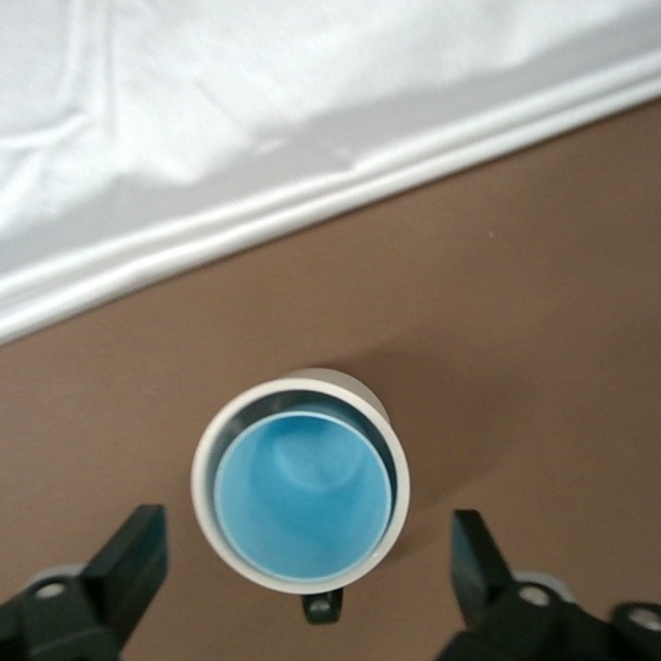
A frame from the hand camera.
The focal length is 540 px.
the white mug at 203,482 width, estimated (centimetres)	9.3
Distance (the blue cup at 302,499, the white mug at 203,482) (centimetres)	6.8
the white mug at 203,482 depth (centimetres)	22.9
